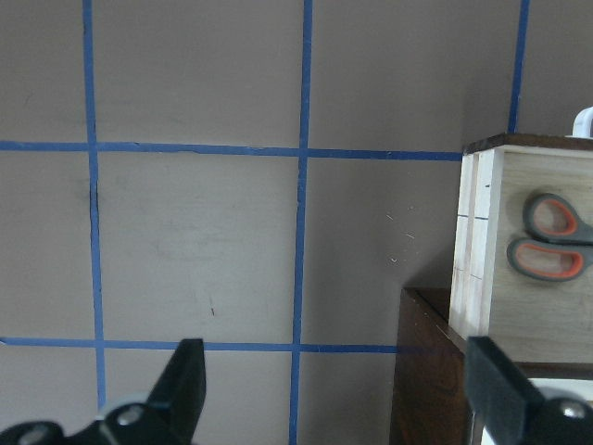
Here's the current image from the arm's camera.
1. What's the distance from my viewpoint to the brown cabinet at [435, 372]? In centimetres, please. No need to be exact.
It's about 40 centimetres away.
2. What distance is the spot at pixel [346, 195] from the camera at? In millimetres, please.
It's roughly 501 millimetres from the lens.
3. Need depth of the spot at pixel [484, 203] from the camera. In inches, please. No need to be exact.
Looks like 15 inches.
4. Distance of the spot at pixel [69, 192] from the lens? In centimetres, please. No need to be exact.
Its depth is about 49 centimetres.
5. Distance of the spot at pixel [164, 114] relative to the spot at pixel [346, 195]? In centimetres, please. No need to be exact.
approx 23 centimetres
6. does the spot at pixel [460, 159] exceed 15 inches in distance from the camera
yes
